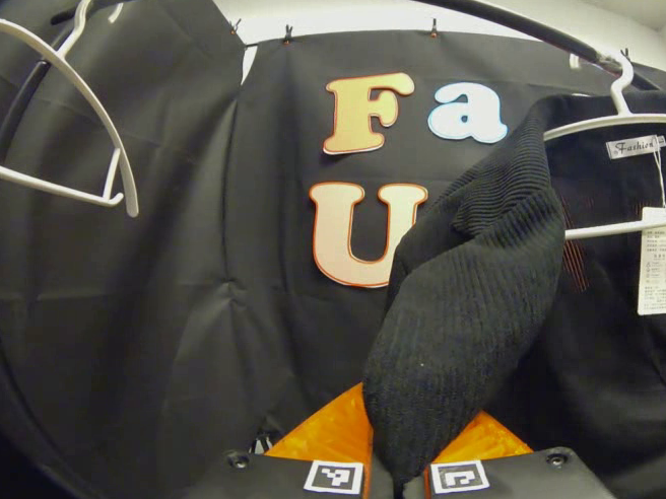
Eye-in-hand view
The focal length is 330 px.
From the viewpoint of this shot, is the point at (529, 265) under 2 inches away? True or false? false
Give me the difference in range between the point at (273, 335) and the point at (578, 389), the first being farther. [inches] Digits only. 30.6
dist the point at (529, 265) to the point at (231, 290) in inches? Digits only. 35.9
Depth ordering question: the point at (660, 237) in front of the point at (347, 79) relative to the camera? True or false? true
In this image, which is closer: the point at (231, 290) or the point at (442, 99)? point at (442, 99)
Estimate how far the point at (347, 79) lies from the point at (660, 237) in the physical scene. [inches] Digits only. 39.2
